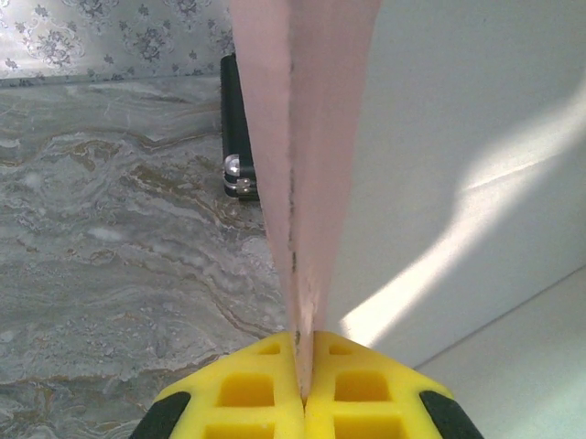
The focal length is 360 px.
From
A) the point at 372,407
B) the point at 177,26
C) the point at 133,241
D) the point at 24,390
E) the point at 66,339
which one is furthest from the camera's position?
the point at 177,26

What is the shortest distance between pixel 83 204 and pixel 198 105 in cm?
20.4

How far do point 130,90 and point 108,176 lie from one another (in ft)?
0.523

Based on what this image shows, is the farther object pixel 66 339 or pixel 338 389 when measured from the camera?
pixel 66 339

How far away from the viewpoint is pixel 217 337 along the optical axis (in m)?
0.315

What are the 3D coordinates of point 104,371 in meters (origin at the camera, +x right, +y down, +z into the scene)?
(-0.155, 0.122, 0.285)

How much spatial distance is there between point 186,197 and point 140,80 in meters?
0.227

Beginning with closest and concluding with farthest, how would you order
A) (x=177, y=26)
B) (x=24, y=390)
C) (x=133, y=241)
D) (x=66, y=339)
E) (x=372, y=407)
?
(x=372, y=407), (x=24, y=390), (x=66, y=339), (x=133, y=241), (x=177, y=26)

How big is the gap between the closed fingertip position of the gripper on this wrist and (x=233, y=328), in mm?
244

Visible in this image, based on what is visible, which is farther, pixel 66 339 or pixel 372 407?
pixel 66 339

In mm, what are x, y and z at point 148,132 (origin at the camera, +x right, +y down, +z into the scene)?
(-186, -110, 448)

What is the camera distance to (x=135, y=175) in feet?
1.332

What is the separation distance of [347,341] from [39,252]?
35.8cm

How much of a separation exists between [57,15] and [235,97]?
25.4cm

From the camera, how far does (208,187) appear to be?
1.348 feet

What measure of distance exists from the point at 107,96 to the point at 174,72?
112 mm

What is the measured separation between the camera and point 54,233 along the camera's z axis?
0.349 m

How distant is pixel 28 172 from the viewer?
1.266ft

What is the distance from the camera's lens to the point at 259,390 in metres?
0.071

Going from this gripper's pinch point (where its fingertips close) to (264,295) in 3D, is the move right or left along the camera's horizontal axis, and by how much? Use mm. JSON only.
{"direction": "left", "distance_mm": 33}

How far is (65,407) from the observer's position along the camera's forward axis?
0.877 ft

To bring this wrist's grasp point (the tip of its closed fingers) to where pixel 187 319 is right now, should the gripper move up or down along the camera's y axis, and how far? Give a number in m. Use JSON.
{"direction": "down", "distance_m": 0.054}

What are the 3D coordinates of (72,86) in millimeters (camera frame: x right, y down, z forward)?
(-302, -180, 477)

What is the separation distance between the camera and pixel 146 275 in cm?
33.8

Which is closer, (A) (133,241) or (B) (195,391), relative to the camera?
(B) (195,391)

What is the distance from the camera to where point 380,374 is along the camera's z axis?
0.069 m

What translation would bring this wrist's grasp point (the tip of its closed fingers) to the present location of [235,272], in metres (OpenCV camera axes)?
(-0.062, 0.016, 0.261)
